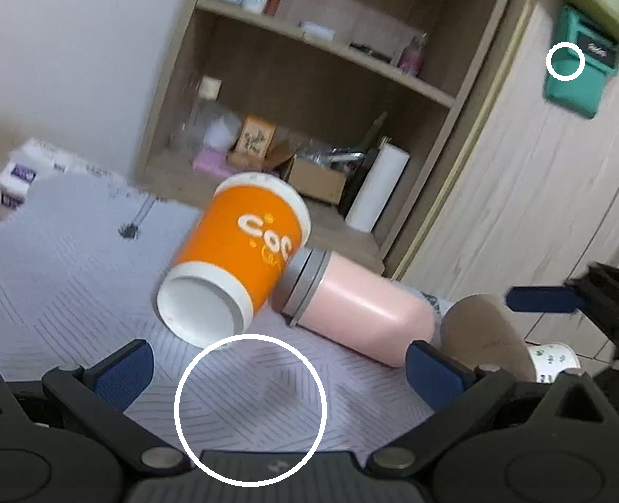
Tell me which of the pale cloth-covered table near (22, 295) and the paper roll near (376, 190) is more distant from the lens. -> paper roll
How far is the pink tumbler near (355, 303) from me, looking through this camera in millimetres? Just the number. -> 291
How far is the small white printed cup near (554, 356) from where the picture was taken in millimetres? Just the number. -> 336
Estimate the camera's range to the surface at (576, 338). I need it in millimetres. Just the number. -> 850
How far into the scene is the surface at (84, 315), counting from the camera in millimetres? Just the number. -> 222
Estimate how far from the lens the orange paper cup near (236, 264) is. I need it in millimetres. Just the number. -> 239
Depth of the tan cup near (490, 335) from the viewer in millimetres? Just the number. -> 291
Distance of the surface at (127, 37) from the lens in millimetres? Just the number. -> 827
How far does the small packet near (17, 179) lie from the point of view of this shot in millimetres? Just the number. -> 661
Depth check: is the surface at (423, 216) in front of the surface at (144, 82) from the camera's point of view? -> yes
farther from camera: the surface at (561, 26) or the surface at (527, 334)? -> surface at (527, 334)
